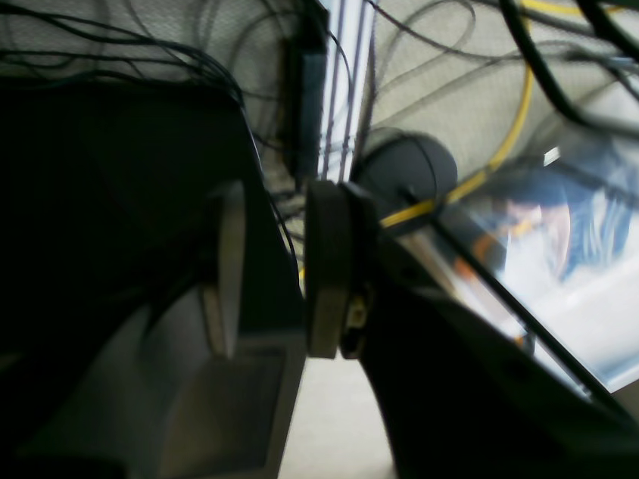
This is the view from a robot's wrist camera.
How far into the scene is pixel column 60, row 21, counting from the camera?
39.6 cm
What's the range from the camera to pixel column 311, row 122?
50.5 cm
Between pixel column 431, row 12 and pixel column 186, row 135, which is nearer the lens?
pixel column 186, row 135
